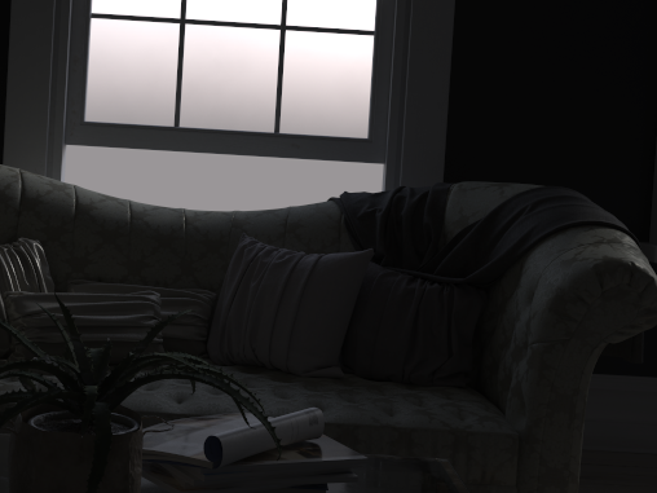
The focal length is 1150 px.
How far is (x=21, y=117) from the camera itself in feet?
15.4

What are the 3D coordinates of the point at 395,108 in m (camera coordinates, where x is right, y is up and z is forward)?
(0.28, 0.58, 4.83)

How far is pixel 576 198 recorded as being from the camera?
3.89 m

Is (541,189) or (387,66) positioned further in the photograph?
(387,66)

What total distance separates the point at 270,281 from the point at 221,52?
1327mm

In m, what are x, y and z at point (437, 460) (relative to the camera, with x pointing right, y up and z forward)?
(0.22, -0.44, 2.40)

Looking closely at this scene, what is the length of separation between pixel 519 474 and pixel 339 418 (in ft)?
1.79

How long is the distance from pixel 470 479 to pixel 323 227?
126cm

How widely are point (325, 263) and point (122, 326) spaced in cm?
72

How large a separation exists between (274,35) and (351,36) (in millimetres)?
325

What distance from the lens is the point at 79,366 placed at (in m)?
1.70

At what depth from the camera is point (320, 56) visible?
16.0ft

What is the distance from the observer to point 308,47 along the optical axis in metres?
4.86

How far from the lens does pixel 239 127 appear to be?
4869 millimetres

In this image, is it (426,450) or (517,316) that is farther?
(517,316)

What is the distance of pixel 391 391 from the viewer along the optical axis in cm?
373

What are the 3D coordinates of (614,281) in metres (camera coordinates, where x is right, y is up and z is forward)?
(0.81, -0.10, 3.32)

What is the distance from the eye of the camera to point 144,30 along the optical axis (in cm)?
481

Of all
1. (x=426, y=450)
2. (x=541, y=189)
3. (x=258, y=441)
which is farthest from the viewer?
(x=541, y=189)

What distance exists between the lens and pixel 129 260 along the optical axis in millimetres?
4202

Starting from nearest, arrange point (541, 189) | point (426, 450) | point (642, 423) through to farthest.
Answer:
point (426, 450)
point (541, 189)
point (642, 423)

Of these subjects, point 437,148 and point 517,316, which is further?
point 437,148

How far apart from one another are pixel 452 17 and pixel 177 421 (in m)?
3.01
